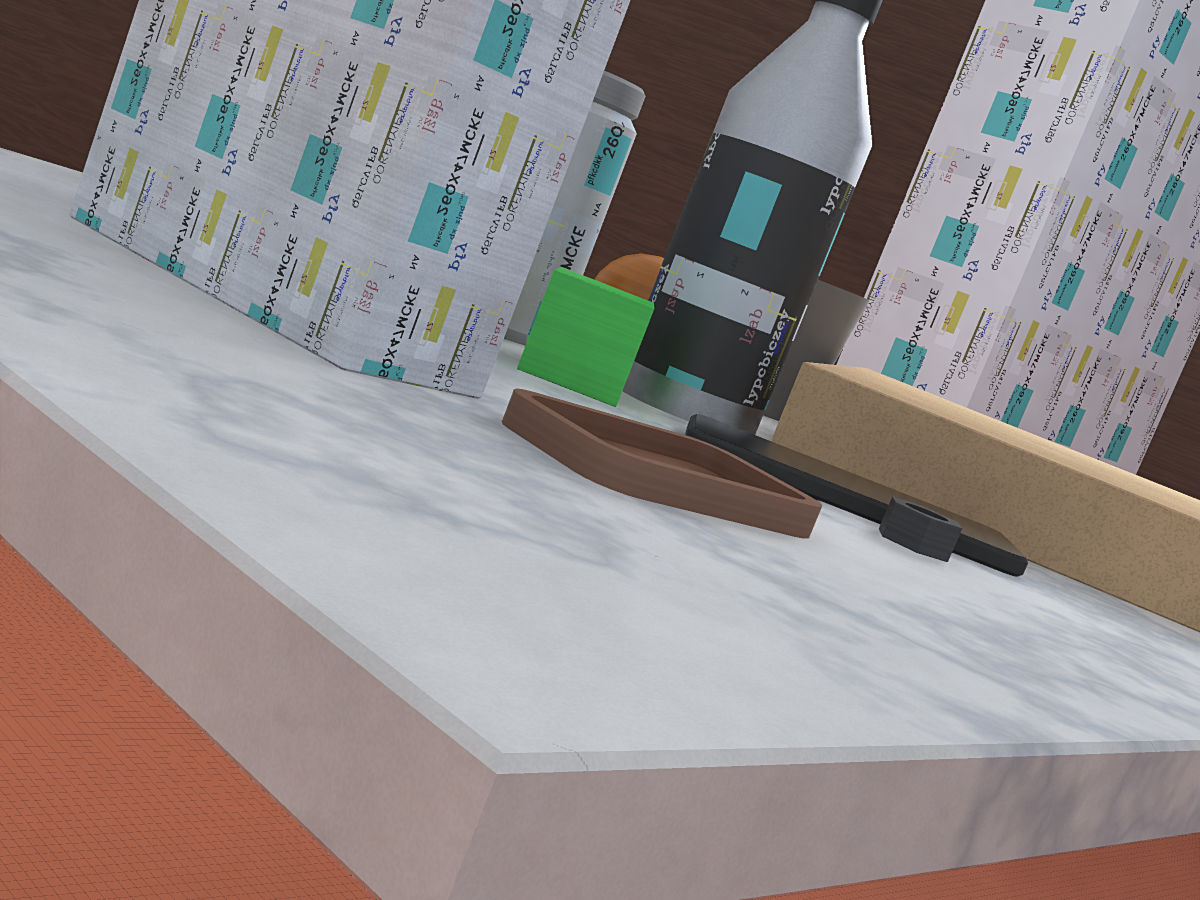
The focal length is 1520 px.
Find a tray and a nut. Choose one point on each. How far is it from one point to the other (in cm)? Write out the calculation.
Tray: pixel (657, 475), depth ≈ 43.9 cm
Nut: pixel (920, 529), depth ≈ 54.6 cm
Difference across the image ≈ 10.1 cm
Depth difference = 54.6 − 43.9 = 10.7 cm
Distance = √(difference across the image² + depth difference²) = √(10.1² + 10.7²) = 14.7 cm
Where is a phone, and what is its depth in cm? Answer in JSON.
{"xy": [851, 490], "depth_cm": 58.5}
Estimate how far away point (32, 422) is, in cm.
29.5
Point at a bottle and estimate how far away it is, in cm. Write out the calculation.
Pixel: (759, 224)
Edge pixels: (696, 175), (837, 231)
Size in the image = √((837 − 696)² + (231 − 175)²) = 152 px
True size ≈ 6.8 cm
Distance from the camera = focal length × true size ÷ size in the image = 1520 × 6.8 ÷ 152 = 68.0 cm
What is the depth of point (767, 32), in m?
3.52
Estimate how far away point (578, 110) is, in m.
0.49
